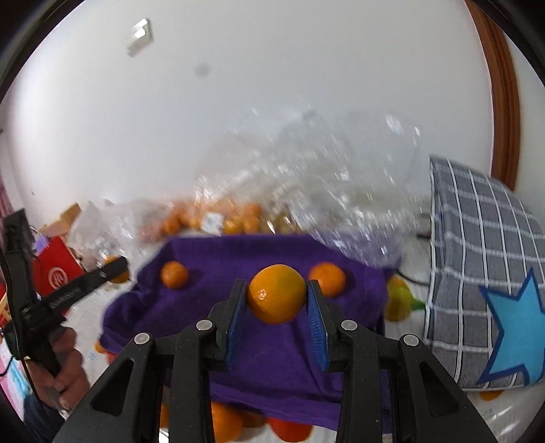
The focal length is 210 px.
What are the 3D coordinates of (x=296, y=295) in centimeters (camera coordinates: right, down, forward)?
(1.0, 3.3, 10.5)

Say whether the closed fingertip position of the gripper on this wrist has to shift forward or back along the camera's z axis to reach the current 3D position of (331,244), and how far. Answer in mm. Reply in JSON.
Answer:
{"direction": "forward", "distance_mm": 117}

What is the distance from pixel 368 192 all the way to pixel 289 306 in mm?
200

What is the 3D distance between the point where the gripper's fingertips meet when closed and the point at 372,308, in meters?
0.102

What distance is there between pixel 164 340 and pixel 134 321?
241mm

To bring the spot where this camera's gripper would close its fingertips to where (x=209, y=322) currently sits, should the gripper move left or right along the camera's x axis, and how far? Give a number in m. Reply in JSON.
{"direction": "left", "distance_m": 0.029}

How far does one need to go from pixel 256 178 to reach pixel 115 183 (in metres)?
0.525

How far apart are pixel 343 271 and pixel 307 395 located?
144mm

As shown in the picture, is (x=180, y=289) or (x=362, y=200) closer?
(x=362, y=200)

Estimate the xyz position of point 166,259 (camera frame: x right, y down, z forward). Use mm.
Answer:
(-186, 46, 318)

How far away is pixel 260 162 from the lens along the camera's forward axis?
0.368 meters

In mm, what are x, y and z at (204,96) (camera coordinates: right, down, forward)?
(-150, -282, 352)

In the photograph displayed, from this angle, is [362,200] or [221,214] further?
[221,214]

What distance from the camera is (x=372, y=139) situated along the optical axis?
13.30 inches

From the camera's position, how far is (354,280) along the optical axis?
222 mm

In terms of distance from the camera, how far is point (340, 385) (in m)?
0.135

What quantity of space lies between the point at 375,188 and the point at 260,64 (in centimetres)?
30.8

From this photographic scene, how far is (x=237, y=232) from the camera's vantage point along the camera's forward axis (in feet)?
1.157

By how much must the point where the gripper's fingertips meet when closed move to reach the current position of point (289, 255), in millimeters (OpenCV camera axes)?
(16, -5, 151)

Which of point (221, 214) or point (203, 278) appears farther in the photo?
point (221, 214)

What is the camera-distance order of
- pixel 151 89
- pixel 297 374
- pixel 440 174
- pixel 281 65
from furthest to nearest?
1. pixel 151 89
2. pixel 281 65
3. pixel 440 174
4. pixel 297 374

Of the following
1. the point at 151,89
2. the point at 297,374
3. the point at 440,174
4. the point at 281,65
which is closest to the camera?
the point at 297,374

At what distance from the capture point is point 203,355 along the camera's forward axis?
0.207 feet

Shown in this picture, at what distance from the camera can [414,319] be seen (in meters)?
0.173

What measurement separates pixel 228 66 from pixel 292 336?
45.5 centimetres

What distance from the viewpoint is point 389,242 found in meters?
0.211

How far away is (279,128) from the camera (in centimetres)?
36.5
